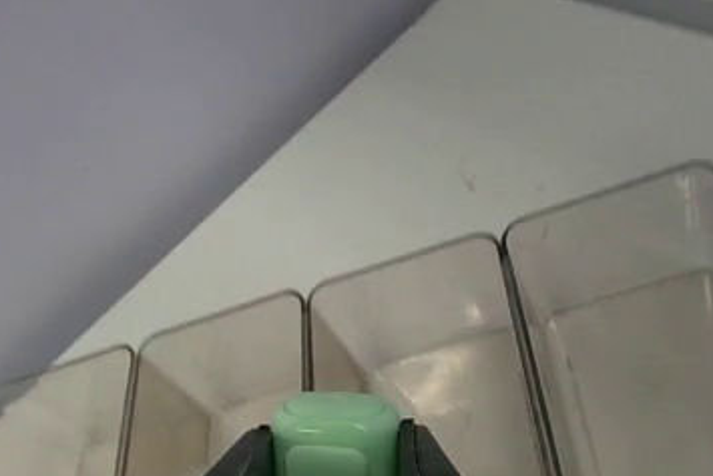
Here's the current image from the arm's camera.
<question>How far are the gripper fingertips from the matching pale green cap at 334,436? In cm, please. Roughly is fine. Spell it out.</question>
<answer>One centimetre</answer>
